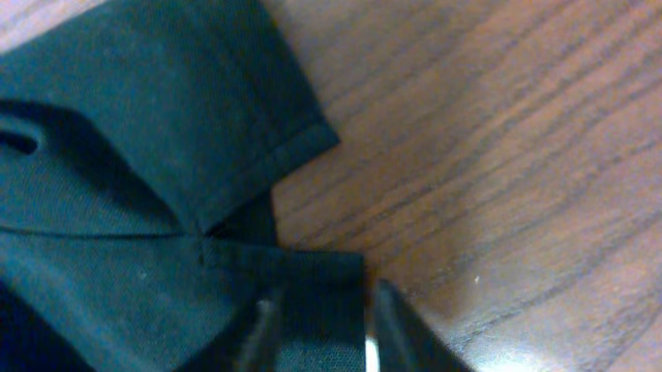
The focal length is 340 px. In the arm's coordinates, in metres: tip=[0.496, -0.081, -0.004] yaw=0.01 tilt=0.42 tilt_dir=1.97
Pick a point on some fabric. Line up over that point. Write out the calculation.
Fabric: at (161, 118)
Spot straight below the gripper: (328, 305)
Offset right in the image ≈ -0.048 m
Offset up in the image ≈ 0.053 m
Image right, in the arm's axes = (cos(yaw), sin(yaw)) = (cos(0.01), sin(0.01)) = (1.000, 0.010)
Image up, in the arm's axes = (-sin(yaw), cos(yaw)) = (-0.010, 1.000)
Move = offset right * image right + offset up * image up = -0.048 * (1.000, 0.010) + 0.053 * (-0.010, 1.000) = (-0.049, 0.053) m
New position = tip + move = (0.496, -0.081) + (-0.049, 0.053) = (0.447, -0.028) m
Distance to move = sqrt((-0.049)^2 + 0.053^2) = 0.072 m
Lined up before moving (within 0.02 m)? 0.072 >= 0.02, so no
